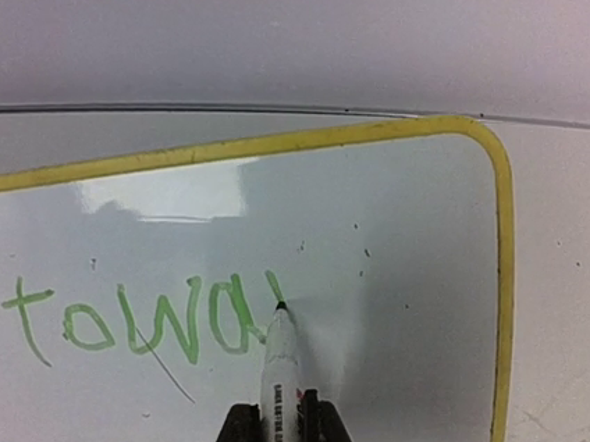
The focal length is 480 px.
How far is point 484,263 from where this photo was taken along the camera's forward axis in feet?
0.477

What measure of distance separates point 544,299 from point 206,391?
0.256 metres

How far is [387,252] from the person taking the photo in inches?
5.70

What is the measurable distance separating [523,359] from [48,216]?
282 mm

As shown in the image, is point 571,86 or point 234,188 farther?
point 571,86

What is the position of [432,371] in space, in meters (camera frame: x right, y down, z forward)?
(0.046, 0.052, 0.154)

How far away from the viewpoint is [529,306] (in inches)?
12.07

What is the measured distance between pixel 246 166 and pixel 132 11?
1.572 feet

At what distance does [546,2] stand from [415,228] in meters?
0.387

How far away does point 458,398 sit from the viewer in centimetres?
15.6

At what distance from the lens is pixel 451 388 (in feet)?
0.509

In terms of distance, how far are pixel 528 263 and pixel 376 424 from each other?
0.230 metres

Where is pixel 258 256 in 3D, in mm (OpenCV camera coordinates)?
(-11, 11, 145)

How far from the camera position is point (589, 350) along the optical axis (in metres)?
0.272

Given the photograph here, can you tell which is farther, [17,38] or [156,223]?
[17,38]

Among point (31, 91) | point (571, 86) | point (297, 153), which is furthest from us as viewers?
point (31, 91)

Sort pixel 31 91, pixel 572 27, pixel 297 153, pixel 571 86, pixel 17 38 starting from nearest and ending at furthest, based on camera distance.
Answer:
pixel 297 153
pixel 572 27
pixel 571 86
pixel 17 38
pixel 31 91

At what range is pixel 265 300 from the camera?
148 mm

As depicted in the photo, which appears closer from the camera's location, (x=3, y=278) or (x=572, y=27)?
(x=3, y=278)

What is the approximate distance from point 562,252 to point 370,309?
0.852 feet

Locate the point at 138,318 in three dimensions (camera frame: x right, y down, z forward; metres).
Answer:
(-0.051, 0.033, 0.150)

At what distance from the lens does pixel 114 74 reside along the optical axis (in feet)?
1.945

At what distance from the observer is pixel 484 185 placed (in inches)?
5.50
